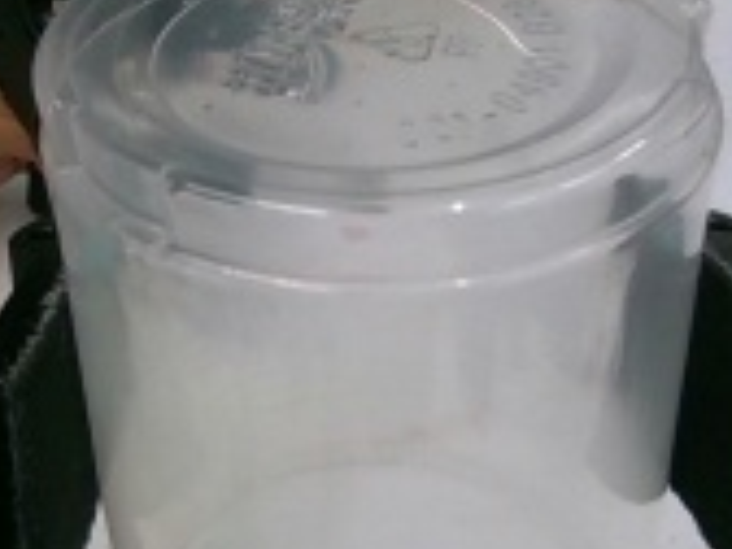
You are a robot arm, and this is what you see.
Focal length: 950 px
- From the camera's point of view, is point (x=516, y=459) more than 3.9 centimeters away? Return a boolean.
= True
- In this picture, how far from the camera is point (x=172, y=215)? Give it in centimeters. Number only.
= 6.3
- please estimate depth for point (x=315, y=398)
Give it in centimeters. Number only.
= 6.9
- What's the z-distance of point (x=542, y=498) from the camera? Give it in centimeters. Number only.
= 7.8
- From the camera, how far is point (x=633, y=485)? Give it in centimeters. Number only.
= 8.5
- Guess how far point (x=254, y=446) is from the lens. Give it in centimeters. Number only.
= 7.2
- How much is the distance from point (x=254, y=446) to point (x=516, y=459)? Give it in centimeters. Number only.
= 2.0
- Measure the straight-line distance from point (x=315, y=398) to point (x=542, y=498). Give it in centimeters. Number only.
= 2.2
